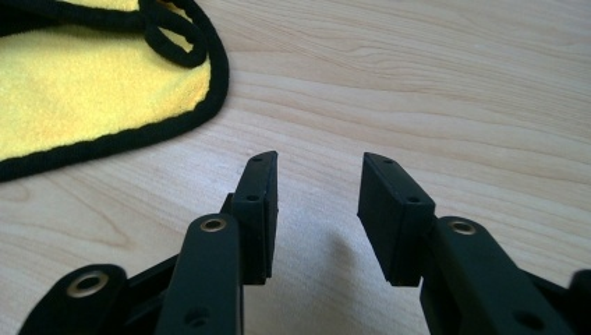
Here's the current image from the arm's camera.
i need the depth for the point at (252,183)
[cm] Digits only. 8.0
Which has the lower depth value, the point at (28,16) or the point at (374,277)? point at (374,277)
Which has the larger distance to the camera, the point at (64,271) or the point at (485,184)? point at (485,184)
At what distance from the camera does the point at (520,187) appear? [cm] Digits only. 13.9
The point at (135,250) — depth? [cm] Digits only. 11.3
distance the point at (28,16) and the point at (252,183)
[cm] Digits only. 18.9
